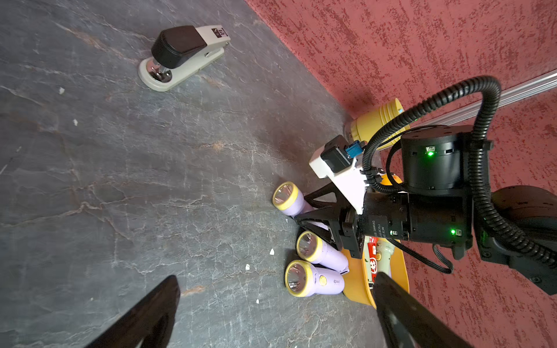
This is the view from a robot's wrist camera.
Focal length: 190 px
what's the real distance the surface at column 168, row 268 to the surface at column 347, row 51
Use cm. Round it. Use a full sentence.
The actual distance between the surface at column 168, row 268 and the surface at column 347, row 51 is close to 61 centimeters.
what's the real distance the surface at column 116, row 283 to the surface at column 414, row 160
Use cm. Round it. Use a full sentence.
The actual distance between the surface at column 116, row 283 and the surface at column 414, row 160 is close to 31 centimeters.
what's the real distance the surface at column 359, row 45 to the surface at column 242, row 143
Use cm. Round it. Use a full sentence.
The actual distance between the surface at column 359, row 45 and the surface at column 242, row 143 is close to 45 centimeters.
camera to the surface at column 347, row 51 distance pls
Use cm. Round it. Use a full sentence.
The camera sees the surface at column 347, row 51 at a depth of 54 centimeters.
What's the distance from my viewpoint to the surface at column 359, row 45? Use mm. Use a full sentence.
The surface at column 359, row 45 has a depth from the camera of 525 millimeters.
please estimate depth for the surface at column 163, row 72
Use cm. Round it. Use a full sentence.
The surface at column 163, row 72 is at a depth of 24 centimeters.
